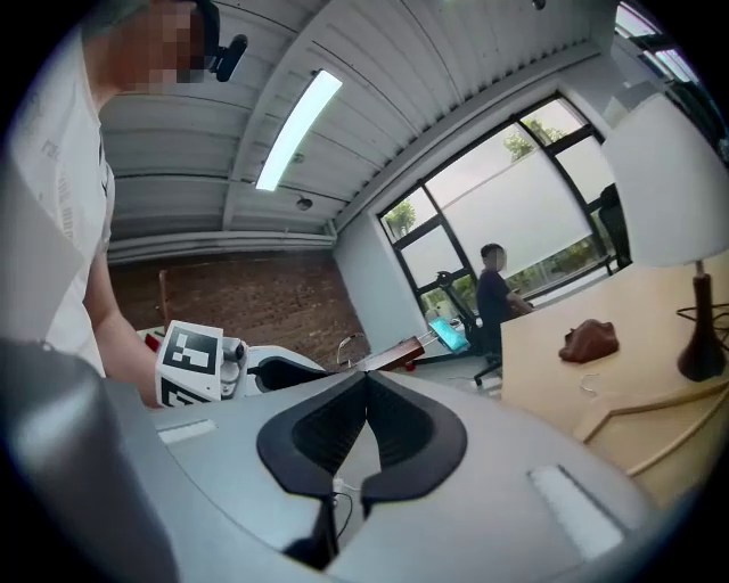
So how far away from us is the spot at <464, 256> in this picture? approximately 213 cm
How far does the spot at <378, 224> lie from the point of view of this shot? approximately 280 cm
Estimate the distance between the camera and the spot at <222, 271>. approximately 186 cm
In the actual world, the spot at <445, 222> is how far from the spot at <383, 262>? approximately 112 cm
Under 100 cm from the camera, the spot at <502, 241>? no
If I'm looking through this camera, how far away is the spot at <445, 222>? approximately 220 cm
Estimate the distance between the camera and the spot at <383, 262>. approximately 272 cm
